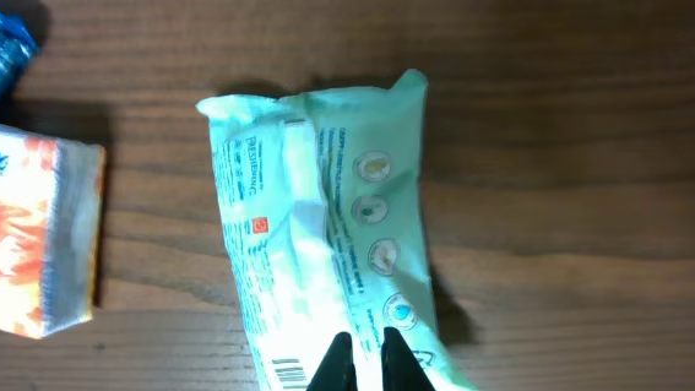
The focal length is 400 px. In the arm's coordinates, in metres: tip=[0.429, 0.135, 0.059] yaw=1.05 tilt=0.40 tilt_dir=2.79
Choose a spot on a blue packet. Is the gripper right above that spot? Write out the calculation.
Blue packet: at (3, 48)
Going straight down, the gripper lands at: (366, 318)
Error right in the picture ≈ -0.140 m
Error up in the picture ≈ 0.097 m
Picture right, in the arm's axes = (cos(yaw), sin(yaw)) = (cos(1.05), sin(1.05)) = (0.498, 0.867)
Picture up, in the arm's axes = (-sin(yaw), cos(yaw)) = (-0.867, 0.498)
Move = error right × picture right + error up × picture up = -0.140 × (0.498, 0.867) + 0.097 × (-0.867, 0.498) = (-0.154, -0.073) m
Target = tip + move = (0.429, 0.135) + (-0.154, -0.073) = (0.275, 0.062) m
Distance to move = √((-0.154)² + (-0.073)²) = 0.170 m
Lined up (within 0.02 m)? 0.170 ≥ 0.02, so no
